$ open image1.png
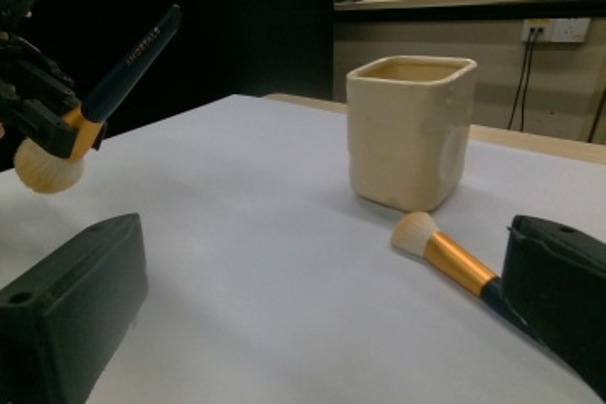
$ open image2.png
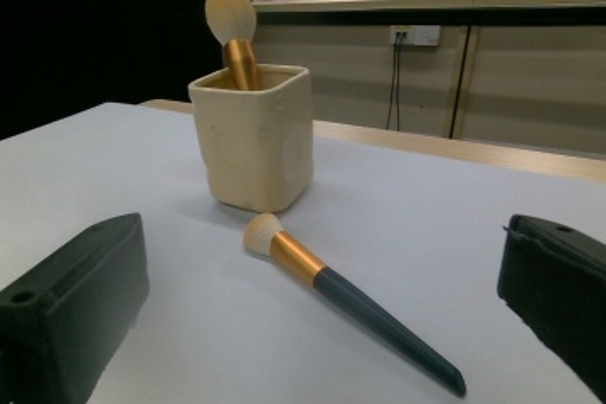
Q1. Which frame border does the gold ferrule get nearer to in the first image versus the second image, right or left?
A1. right

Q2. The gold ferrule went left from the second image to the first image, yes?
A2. no

